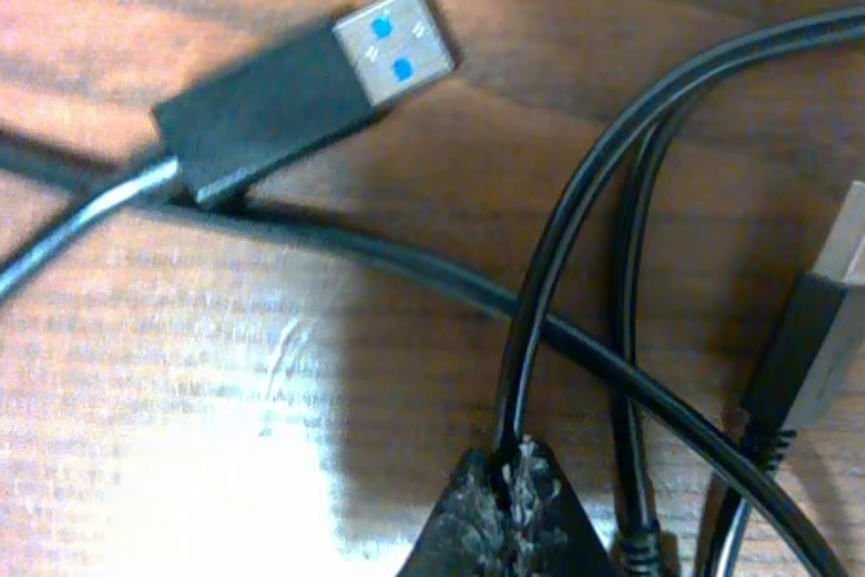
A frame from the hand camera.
Tell me how wide the USB plug at [296, 97] is.
Options: 2.5 centimeters | 4.4 centimeters | 7.7 centimeters | 1.4 centimeters
=> 1.4 centimeters
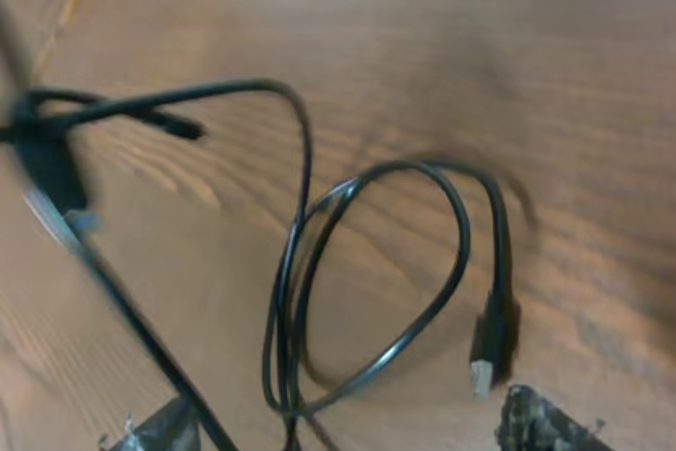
Tell me how wide the plug at [495, 341] is.
=> 1.7 centimeters
